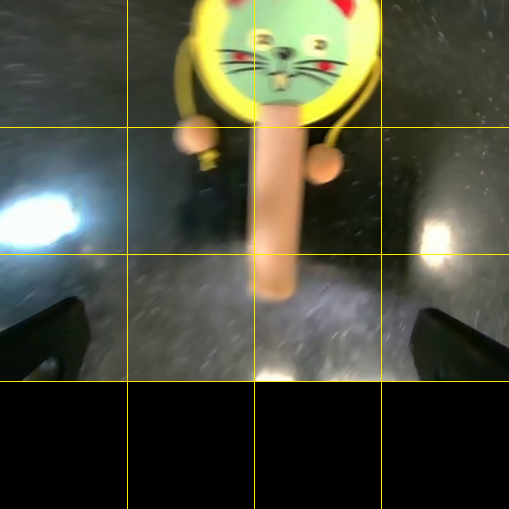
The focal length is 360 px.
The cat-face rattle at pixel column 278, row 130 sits 4.9 cm from the gripper's fingertips.
